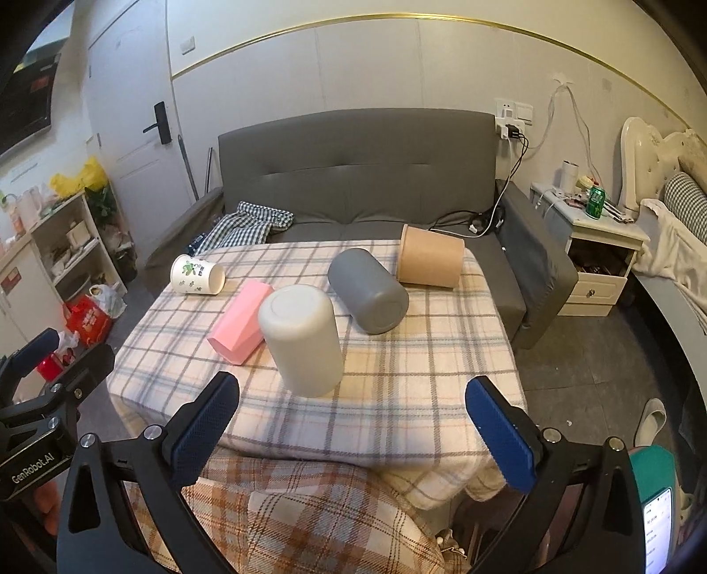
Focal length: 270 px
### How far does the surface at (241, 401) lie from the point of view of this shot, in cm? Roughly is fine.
27 centimetres

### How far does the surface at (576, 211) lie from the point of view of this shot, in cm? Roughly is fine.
69 centimetres

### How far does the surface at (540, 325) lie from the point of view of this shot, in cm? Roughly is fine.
64 centimetres

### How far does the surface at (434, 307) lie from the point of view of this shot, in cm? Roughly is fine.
36 centimetres

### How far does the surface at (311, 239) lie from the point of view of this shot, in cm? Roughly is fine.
97 centimetres

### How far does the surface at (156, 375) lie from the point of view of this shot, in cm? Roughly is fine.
30 centimetres

